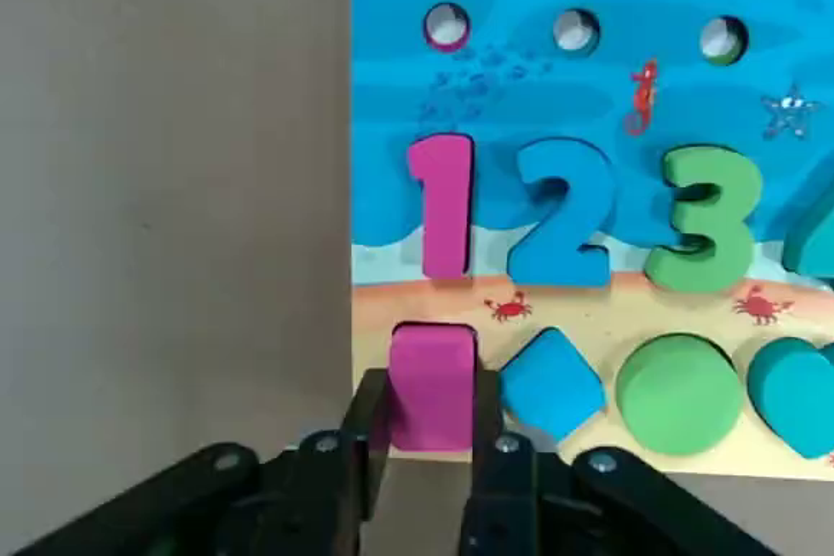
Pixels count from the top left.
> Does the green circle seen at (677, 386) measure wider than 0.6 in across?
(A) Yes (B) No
(A)
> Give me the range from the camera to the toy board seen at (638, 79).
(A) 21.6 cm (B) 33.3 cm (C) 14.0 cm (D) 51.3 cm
(C)
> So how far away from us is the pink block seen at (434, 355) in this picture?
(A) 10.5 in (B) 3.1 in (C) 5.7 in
(C)
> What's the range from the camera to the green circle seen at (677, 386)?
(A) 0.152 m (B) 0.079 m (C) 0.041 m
(A)
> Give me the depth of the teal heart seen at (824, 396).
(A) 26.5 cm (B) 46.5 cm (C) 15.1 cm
(C)
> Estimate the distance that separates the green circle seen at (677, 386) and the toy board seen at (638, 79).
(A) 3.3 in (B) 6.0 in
(A)
